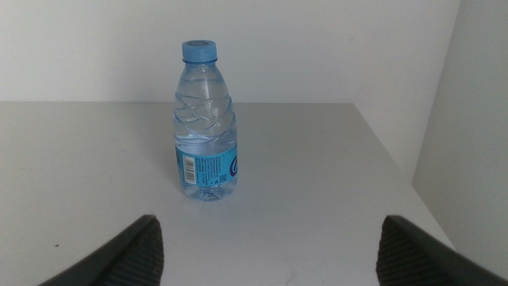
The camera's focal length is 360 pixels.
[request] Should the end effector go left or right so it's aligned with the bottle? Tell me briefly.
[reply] Left!
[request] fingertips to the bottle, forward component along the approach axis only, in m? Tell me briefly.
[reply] The bottle: 0.237 m.
